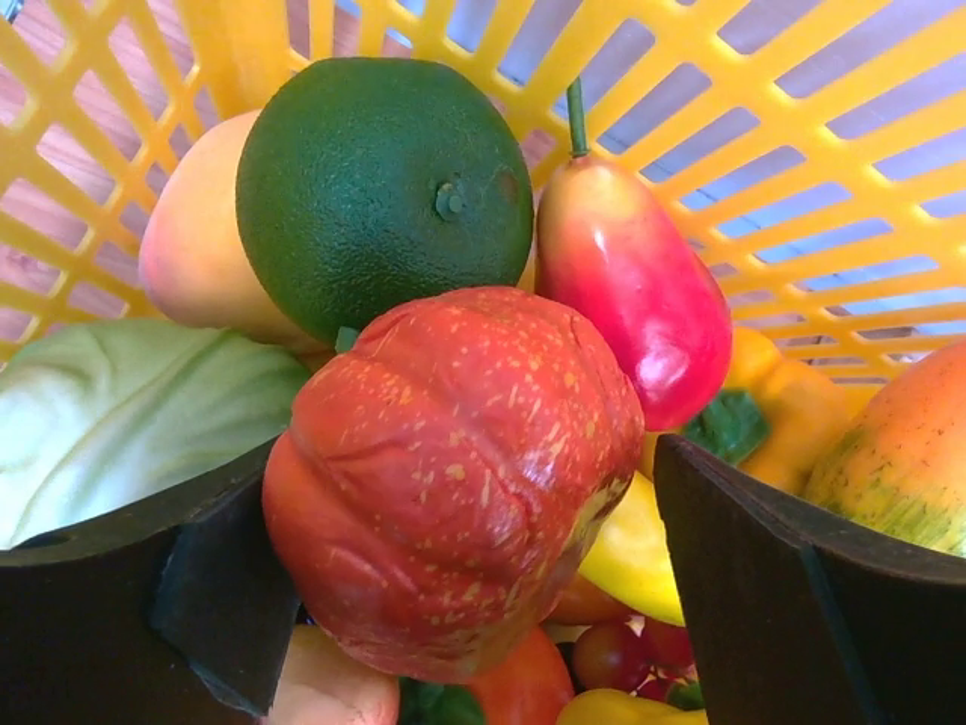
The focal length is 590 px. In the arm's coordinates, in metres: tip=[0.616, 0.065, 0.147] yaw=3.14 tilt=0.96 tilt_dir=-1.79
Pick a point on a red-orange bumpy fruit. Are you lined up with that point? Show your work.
Red-orange bumpy fruit: pixel (453, 468)
Spot straight below the gripper: (489, 441)
Error right in the image ~ -0.022 m
Error up in the image ~ 0.000 m
Image right, in the arm's axes = (cos(yaw), sin(yaw)) = (cos(3.14), sin(3.14)) = (-1.000, 0.002)
Image up, in the arm's axes = (-sin(yaw), cos(yaw)) = (-0.002, -1.000)
Move = error right * image right + error up * image up = -0.022 * (-1.000, 0.002) + 0.000 * (-0.002, -1.000) = (0.022, 0.000) m
Target = tip + move = (0.616, 0.065) + (0.022, 0.000) = (0.638, 0.065) m
Distance to move = sqrt(0.022**2 + 0.000**2) = 0.022 m
Lined up (within 0.02 m)? 0.022 >= 0.02, so no
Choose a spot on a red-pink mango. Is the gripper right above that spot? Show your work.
Red-pink mango: pixel (634, 287)
Spot straight below the gripper: (489, 441)
Error right in the image ~ 0.035 m
Error up in the image ~ 0.039 m
Image right, in the arm's axes = (cos(yaw), sin(yaw)) = (cos(3.14), sin(3.14)) = (-1.000, 0.002)
Image up, in the arm's axes = (-sin(yaw), cos(yaw)) = (-0.002, -1.000)
Move = error right * image right + error up * image up = 0.035 * (-1.000, 0.002) + 0.039 * (-0.002, -1.000) = (-0.035, -0.039) m
Target = tip + move = (0.616, 0.065) + (-0.035, -0.039) = (0.581, 0.026) m
Distance to move = sqrt((-0.035)**2 + (-0.039)**2) = 0.052 m
Lined up (within 0.02 m)? 0.052 >= 0.02, so no
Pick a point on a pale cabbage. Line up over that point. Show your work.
Pale cabbage: pixel (136, 423)
Spot straight below the gripper: (489, 441)
Error right in the image ~ -0.077 m
Error up in the image ~ 0.004 m
Image right, in the arm's axes = (cos(yaw), sin(yaw)) = (cos(3.14), sin(3.14)) = (-1.000, 0.002)
Image up, in the arm's axes = (-sin(yaw), cos(yaw)) = (-0.002, -1.000)
Move = error right * image right + error up * image up = -0.077 * (-1.000, 0.002) + 0.004 * (-0.002, -1.000) = (0.077, -0.004) m
Target = tip + move = (0.616, 0.065) + (0.077, -0.004) = (0.693, 0.061) m
Distance to move = sqrt(0.077**2 + (-0.004)**2) = 0.077 m
Lined up already (within 0.02 m)? 0.077 >= 0.02, so no
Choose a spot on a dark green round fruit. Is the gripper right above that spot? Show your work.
Dark green round fruit: pixel (385, 189)
Spot straight below the gripper: (489, 441)
Error right in the image ~ -0.030 m
Error up in the image ~ 0.053 m
Image right, in the arm's axes = (cos(yaw), sin(yaw)) = (cos(3.14), sin(3.14)) = (-1.000, 0.002)
Image up, in the arm's axes = (-sin(yaw), cos(yaw)) = (-0.002, -1.000)
Move = error right * image right + error up * image up = -0.030 * (-1.000, 0.002) + 0.053 * (-0.002, -1.000) = (0.030, -0.053) m
Target = tip + move = (0.616, 0.065) + (0.030, -0.053) = (0.646, 0.012) m
Distance to move = sqrt(0.030**2 + (-0.053)**2) = 0.061 m
Lined up (within 0.02 m)? 0.061 >= 0.02, so no
